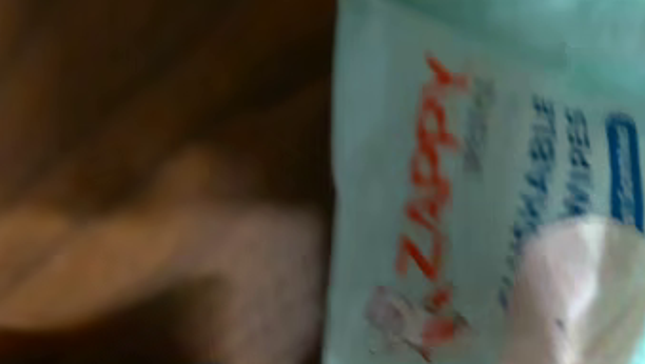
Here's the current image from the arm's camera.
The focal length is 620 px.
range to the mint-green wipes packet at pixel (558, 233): 0.092 m
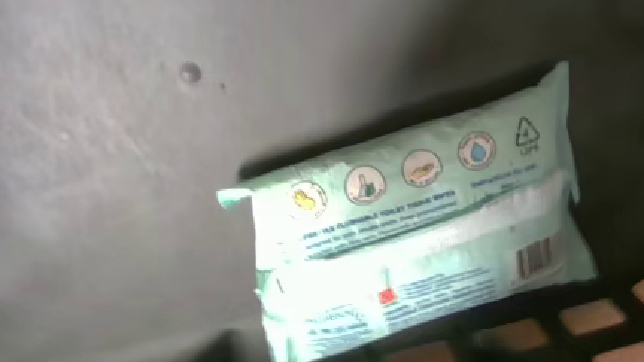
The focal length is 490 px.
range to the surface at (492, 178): 0.155 m
